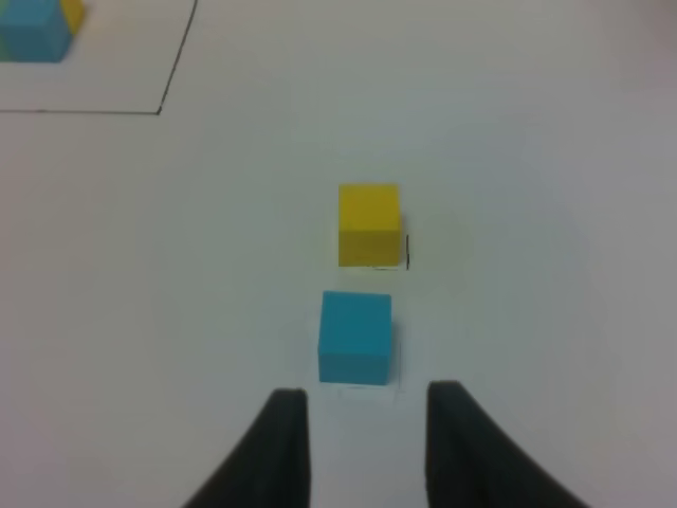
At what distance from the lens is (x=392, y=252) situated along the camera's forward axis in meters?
0.43

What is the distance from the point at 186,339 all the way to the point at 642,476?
277 millimetres

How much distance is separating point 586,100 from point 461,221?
188 mm

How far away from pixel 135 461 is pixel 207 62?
0.36 metres

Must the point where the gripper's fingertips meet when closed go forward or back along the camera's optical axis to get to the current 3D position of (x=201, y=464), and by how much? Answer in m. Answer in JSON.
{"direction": "forward", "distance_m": 0.238}

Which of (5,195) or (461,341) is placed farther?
(5,195)

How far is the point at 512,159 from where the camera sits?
515 mm

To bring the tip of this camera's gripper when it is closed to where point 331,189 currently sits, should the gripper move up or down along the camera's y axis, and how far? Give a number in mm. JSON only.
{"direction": "up", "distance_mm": 79}

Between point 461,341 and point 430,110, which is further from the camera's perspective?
point 430,110

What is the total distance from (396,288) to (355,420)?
3.89 inches

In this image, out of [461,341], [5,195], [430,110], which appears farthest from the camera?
[430,110]

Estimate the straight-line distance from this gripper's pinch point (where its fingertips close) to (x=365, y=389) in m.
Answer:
0.27

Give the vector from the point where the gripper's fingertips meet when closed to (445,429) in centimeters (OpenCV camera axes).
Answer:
(1.4, -0.3, -2.1)

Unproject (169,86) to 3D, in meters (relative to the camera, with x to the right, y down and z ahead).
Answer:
(-0.148, -0.146, 0.562)

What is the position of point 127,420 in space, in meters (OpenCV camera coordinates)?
(-0.122, 0.095, 0.373)

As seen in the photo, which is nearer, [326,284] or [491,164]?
[326,284]

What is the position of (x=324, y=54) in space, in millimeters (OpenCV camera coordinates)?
(-15, -184, 595)

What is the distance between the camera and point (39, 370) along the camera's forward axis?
1.282 ft

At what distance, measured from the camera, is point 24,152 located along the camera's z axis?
19.94 inches

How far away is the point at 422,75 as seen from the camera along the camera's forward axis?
1.902ft

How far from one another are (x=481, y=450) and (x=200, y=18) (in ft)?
2.01

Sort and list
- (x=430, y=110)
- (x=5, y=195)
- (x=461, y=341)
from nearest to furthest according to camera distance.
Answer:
(x=461, y=341), (x=5, y=195), (x=430, y=110)

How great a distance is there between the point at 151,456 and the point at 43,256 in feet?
0.56

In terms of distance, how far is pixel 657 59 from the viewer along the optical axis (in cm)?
60.2

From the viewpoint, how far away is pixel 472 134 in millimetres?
532

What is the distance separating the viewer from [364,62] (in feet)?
1.94

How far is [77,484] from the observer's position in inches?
13.78
